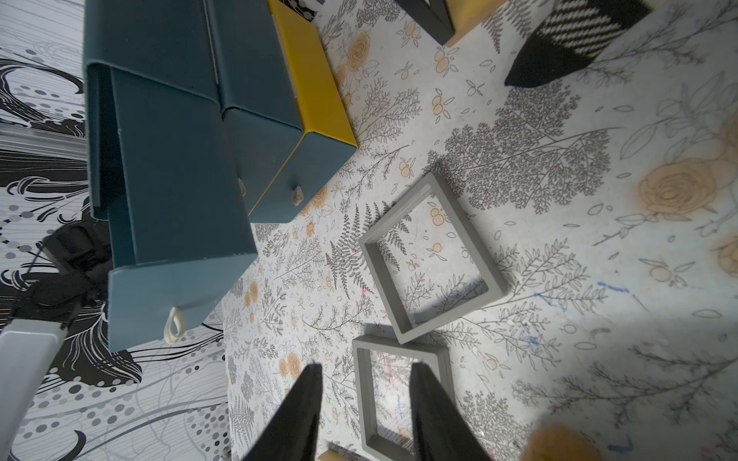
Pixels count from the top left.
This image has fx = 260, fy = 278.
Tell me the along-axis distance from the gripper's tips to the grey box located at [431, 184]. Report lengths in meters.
Roughly 0.153 m.
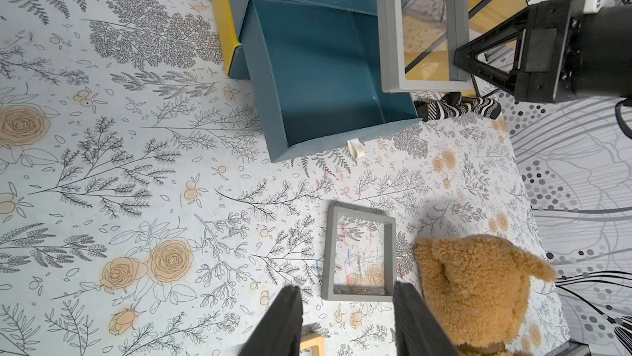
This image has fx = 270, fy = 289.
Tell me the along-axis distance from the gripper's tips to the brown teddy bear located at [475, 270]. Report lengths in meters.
Roughly 0.190 m.
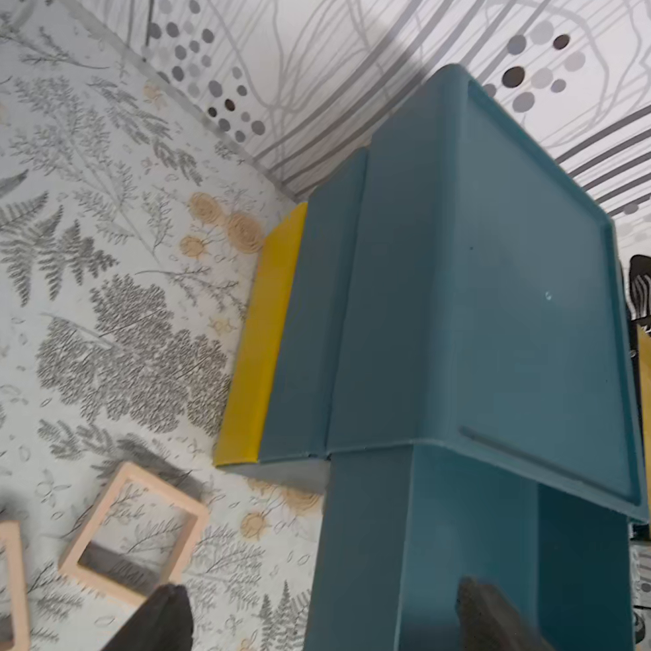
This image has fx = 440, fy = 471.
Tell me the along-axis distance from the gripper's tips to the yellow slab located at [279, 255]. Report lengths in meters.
Roughly 0.300 m.
